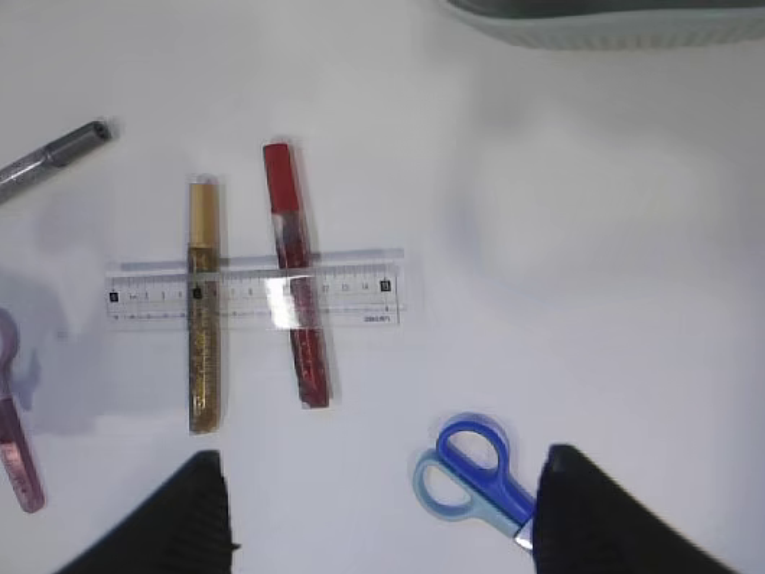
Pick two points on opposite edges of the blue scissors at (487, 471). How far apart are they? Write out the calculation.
Physical span ≈ 4.6 cm
Endpoints: (470, 519), (503, 429)
Span in pixels = √((503 − 470)² + (519 − 429)²) = 96 px
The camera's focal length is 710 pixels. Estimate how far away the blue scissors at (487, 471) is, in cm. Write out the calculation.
Distance = focal length × physical span / span in pixels = 710 × 4.6 / 96 = 34.0 cm
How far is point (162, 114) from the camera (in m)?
0.369
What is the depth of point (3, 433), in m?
0.423
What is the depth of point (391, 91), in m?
0.328
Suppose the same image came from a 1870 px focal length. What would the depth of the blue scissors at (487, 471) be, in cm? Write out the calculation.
Distance = focal length × physical span / span in pixels = 1870 × 4.6 / 96 = 89.6 cm
